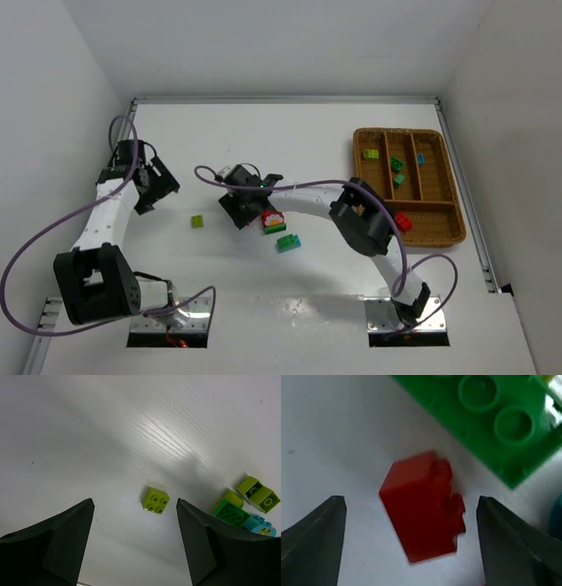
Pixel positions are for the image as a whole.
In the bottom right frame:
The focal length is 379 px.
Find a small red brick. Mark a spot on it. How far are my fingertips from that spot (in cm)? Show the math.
Where the fingertips would meet: at (410, 505), depth ≈ 14.9 cm
Small red brick: at (423, 508), depth ≈ 13.2 cm
Ahead = object depth - fingertip depth = 13.2 - 14.9 = -1.7 cm
Right of the fingertips ≈ 0.5 cm
Down from the fingertips ≈ -0.1 cm
Straight-line distance = sqrt(ahead^2 + right^2 + down^2) = sqrt((-1.7)^2 + 0.5^2 + (-0.1)^2) = 1.8 cm
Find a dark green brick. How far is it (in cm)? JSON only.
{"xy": [478, 395], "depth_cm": 12.1}
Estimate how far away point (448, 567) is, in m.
0.174
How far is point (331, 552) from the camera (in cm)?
12.2
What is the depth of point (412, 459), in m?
0.155
